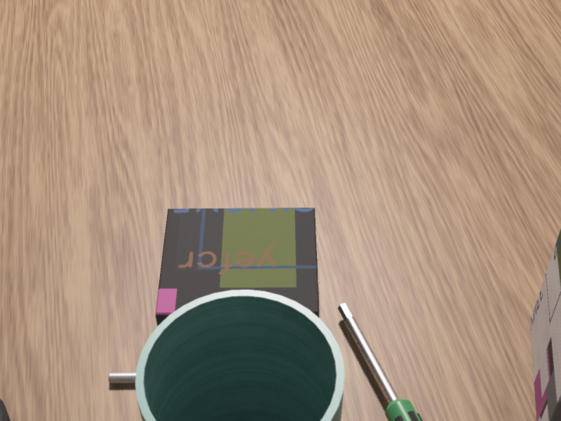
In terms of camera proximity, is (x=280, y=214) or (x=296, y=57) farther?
(x=296, y=57)

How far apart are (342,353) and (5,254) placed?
0.674 feet

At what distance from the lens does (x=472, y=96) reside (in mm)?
605

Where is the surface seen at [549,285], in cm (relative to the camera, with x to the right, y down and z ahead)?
(13.3, 3.7, 43.0)

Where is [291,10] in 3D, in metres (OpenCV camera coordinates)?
(0.008, -0.156, 0.680)

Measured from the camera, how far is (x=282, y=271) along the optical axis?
0.462 metres

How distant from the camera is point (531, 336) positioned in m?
0.461

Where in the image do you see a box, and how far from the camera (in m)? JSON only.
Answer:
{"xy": [238, 255], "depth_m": 0.470}

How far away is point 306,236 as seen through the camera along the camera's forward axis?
479 millimetres

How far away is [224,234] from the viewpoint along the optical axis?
0.481m

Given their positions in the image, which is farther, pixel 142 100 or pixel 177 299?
pixel 142 100

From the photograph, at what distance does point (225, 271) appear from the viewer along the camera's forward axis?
1.518 ft

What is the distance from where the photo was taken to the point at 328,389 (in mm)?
352

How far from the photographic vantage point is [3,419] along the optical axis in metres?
0.422

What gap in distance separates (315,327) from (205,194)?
21.7 cm

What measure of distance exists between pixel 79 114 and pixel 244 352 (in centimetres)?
27.9

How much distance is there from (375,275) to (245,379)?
0.130 meters

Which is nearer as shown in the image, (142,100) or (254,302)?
(254,302)
